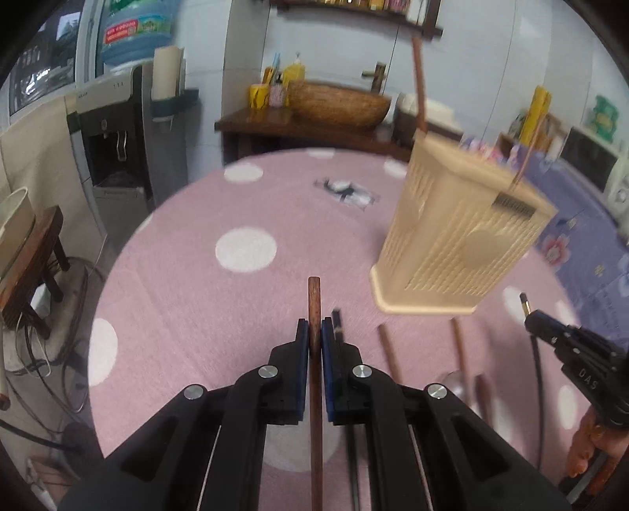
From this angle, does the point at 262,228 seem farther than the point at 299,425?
Yes

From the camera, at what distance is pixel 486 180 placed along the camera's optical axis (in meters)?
0.120

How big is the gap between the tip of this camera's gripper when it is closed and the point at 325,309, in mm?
91

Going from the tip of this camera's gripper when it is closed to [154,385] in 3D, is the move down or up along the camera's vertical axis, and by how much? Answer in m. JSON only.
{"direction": "down", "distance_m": 0.061}

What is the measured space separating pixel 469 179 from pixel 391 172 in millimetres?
398

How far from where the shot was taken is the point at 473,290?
20.9 cm

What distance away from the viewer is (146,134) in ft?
1.724

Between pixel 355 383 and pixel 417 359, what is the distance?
156mm

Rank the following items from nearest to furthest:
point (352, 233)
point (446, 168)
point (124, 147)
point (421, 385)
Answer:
point (446, 168) < point (421, 385) < point (352, 233) < point (124, 147)

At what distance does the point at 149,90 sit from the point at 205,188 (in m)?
0.500

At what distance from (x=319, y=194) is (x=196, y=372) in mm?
297

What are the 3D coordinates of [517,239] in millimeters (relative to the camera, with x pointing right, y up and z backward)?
(177, 21, -155)

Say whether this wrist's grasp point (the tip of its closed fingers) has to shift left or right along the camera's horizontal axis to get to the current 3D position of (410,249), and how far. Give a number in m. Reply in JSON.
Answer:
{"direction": "right", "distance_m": 0.075}

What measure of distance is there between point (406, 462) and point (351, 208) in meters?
0.337

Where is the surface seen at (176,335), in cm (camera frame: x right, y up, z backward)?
(-11.9, -6.2, -17.6)

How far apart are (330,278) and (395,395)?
189 mm

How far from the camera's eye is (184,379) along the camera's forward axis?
0.152 meters

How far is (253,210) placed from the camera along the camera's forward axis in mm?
314

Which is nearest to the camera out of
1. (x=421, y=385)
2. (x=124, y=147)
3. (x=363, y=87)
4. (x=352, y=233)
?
(x=421, y=385)

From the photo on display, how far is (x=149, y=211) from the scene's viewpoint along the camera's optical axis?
2.215ft

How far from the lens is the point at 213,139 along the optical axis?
0.764 meters

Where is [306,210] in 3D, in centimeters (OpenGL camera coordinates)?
(-1.2, 7.3, -32.8)

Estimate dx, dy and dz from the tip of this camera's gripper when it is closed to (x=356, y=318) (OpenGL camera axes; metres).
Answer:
(0.039, -0.016, -0.088)

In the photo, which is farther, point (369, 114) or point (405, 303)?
point (369, 114)

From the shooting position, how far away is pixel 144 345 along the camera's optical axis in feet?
0.530

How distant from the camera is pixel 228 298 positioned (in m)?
0.213

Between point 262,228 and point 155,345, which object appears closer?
point 155,345
